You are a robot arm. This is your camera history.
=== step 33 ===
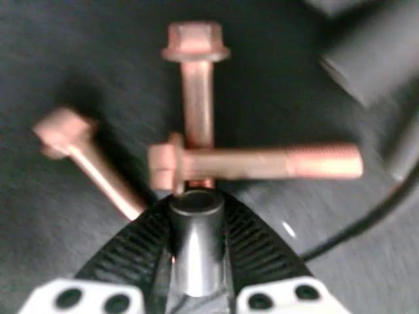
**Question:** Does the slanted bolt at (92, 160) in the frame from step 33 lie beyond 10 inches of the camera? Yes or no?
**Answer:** No

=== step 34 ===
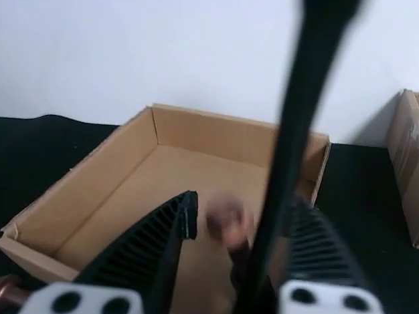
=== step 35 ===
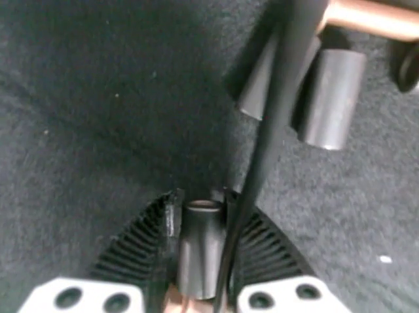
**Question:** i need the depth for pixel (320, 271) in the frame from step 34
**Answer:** 3.3 inches

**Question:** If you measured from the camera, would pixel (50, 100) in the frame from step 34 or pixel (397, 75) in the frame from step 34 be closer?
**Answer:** Pixel (397, 75) in the frame from step 34

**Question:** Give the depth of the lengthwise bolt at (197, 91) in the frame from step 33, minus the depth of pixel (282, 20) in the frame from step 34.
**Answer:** -4.5 inches

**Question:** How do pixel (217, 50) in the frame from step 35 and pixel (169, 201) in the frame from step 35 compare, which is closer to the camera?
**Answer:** Pixel (169, 201) in the frame from step 35

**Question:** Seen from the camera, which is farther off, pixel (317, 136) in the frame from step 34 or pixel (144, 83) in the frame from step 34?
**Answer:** Pixel (144, 83) in the frame from step 34

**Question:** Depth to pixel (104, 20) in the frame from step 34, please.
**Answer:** 10.3 inches

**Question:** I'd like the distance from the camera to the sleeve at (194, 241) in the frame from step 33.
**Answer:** 4.3 inches

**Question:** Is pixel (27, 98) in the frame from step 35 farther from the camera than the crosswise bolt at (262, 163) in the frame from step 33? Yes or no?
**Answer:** Yes

